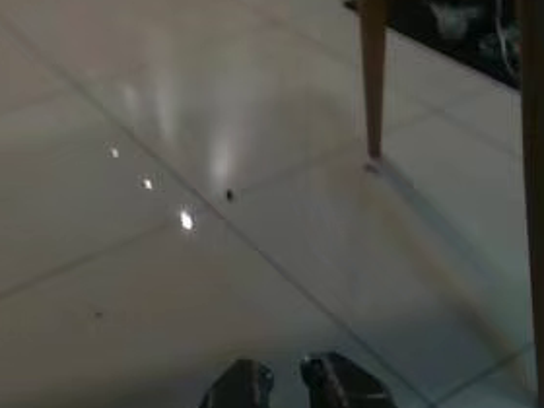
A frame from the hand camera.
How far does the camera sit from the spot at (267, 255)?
129.4 cm
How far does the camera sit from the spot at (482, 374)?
109.0 cm
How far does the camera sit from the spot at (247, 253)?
129.8 cm
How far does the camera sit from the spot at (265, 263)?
128.0 cm
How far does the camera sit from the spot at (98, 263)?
128.1 cm
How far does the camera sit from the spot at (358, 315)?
118.4 cm
